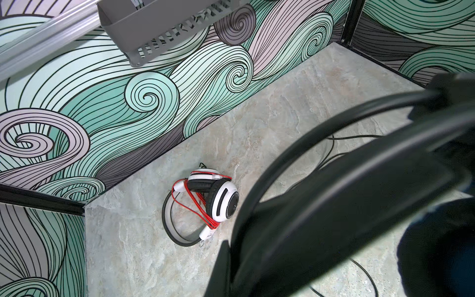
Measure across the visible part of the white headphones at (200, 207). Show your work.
Real size ~ 16.4 cm
Opposite edges: (175, 182), (218, 225)
Size in pixels = sqrt((218 - 175)**2 + (225 - 182)**2) = 61 px
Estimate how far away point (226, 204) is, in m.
0.395
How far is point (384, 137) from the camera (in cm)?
5.8
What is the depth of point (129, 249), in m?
0.490
